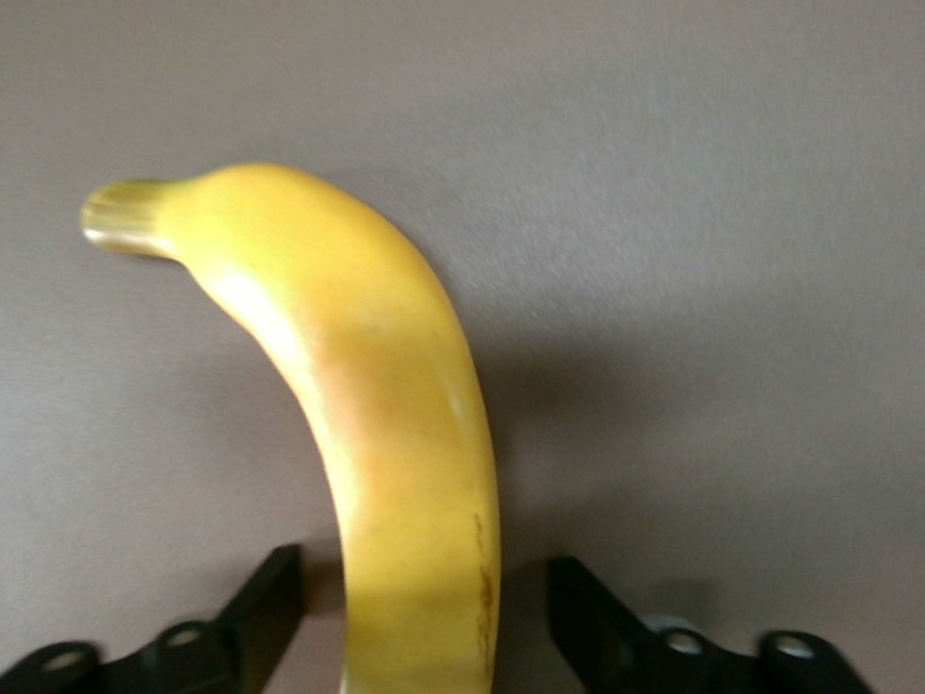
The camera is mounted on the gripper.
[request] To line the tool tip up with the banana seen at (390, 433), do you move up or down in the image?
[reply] In image space, the end effector points at the banana seen at (390, 433) after moving up.
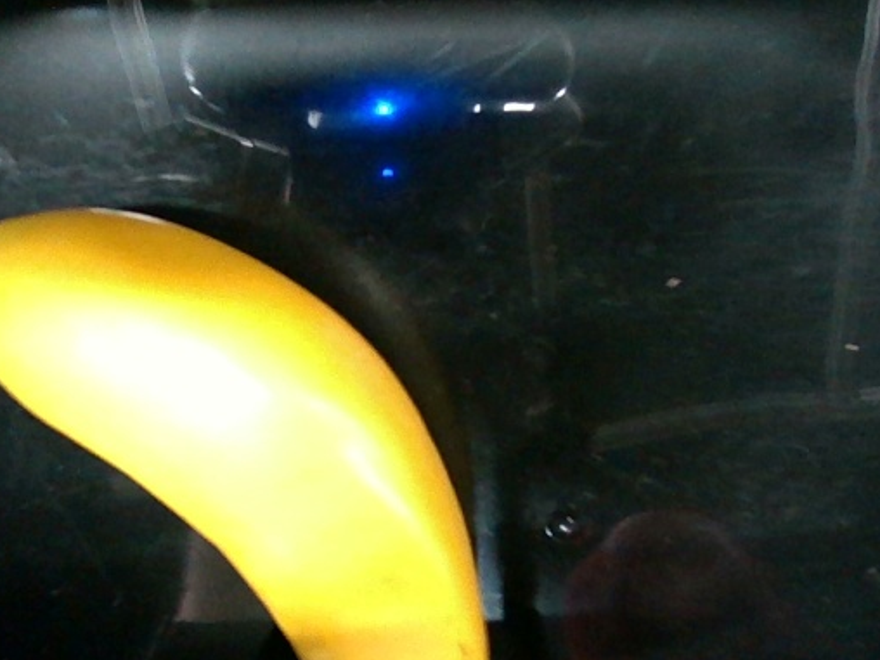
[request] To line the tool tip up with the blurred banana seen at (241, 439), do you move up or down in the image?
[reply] In image space, the end effector points at the blurred banana seen at (241, 439) after moving up.
